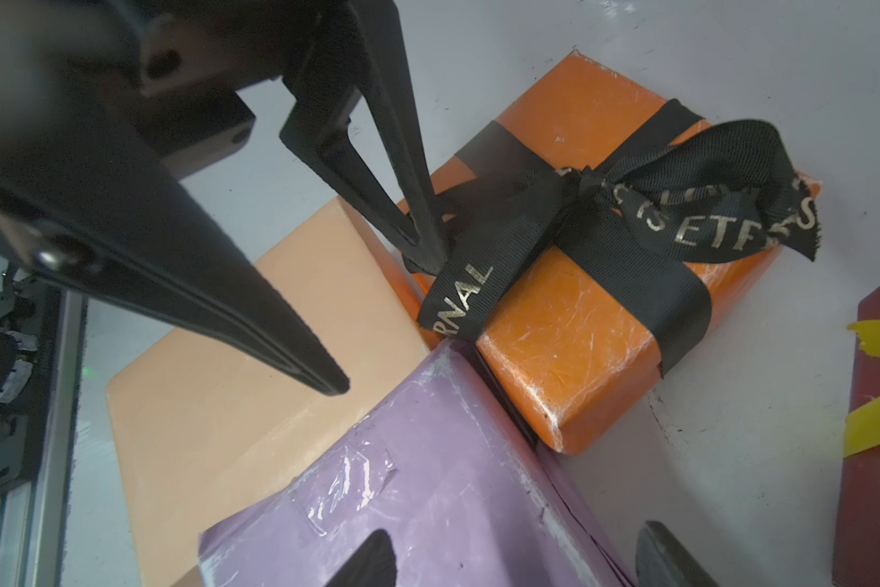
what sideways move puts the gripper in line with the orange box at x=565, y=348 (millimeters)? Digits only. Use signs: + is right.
32
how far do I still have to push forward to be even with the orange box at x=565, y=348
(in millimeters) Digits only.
66
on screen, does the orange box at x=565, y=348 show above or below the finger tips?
above
